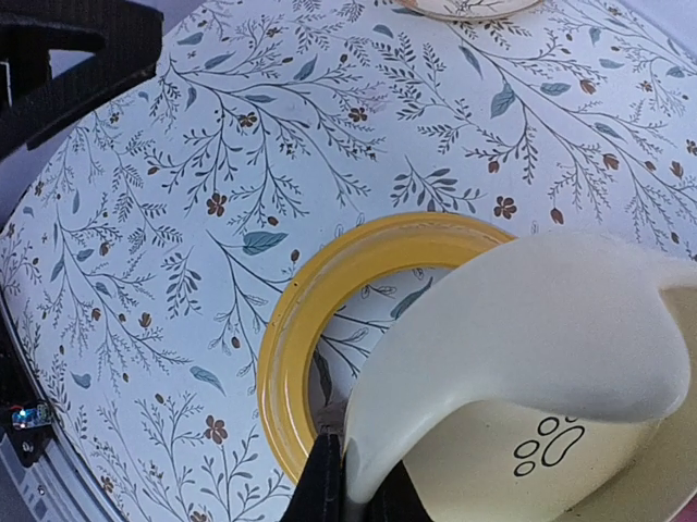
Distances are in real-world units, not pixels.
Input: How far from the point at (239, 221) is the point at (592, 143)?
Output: ~278 mm
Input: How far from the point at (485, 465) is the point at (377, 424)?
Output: ~64 mm
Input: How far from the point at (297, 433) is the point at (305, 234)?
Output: ~129 mm
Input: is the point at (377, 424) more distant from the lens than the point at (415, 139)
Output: no
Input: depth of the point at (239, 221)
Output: ~259 mm
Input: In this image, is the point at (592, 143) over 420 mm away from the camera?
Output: no
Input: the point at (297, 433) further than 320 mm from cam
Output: no
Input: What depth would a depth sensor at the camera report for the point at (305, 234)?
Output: ~250 mm
